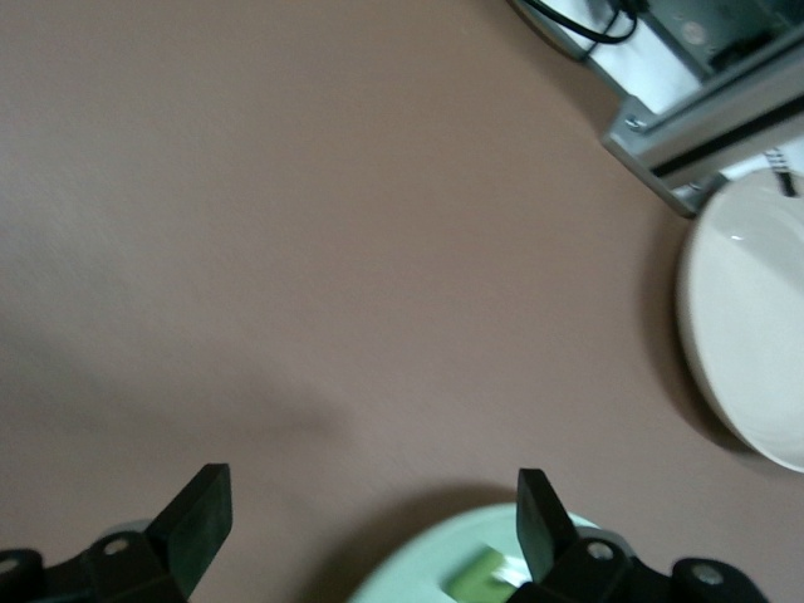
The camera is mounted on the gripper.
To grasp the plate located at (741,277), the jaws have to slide right.
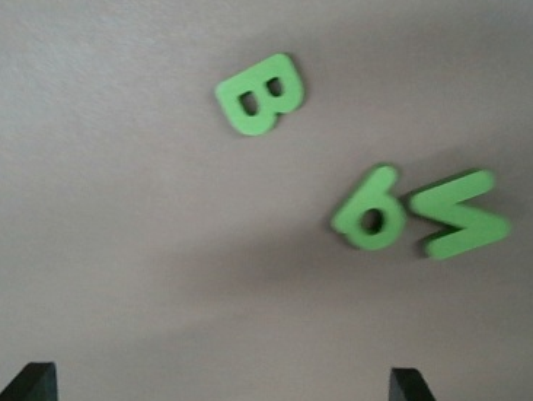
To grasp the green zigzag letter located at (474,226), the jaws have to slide right.
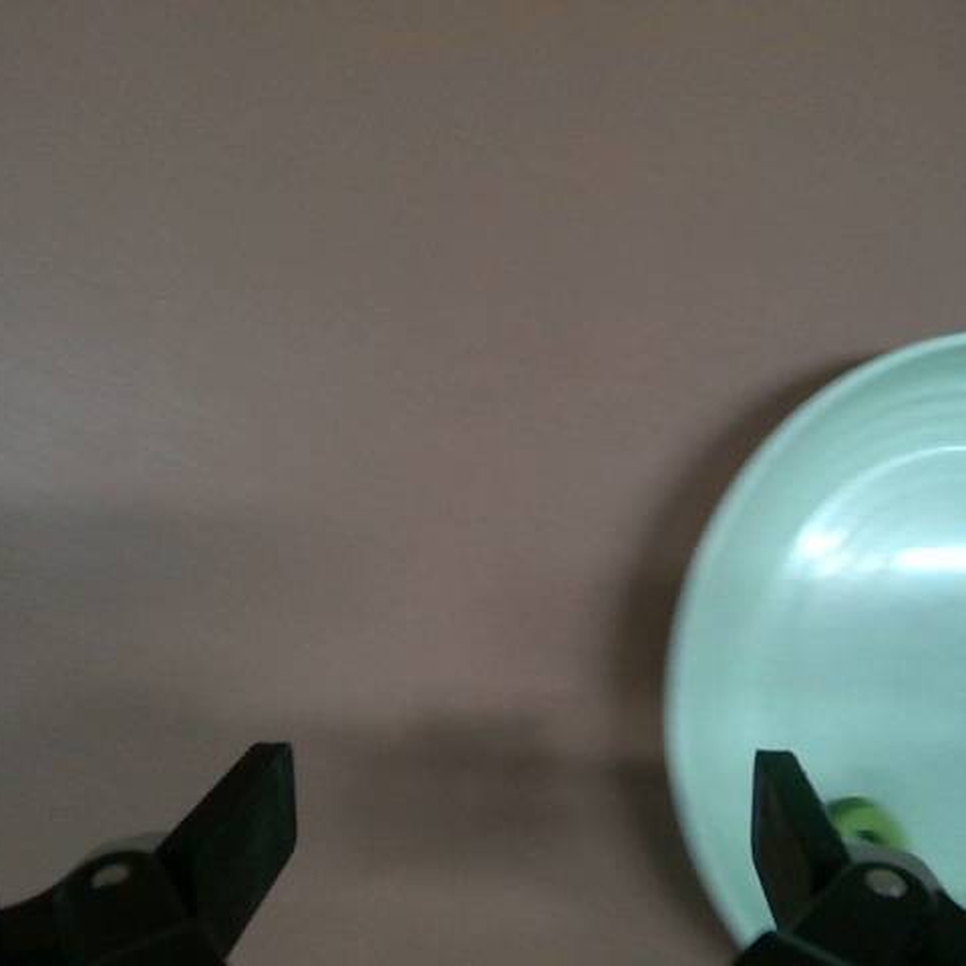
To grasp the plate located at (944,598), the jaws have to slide right.
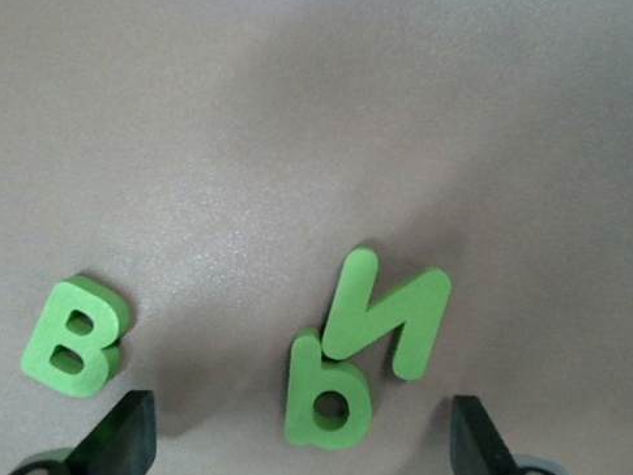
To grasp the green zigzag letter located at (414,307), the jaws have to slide right.
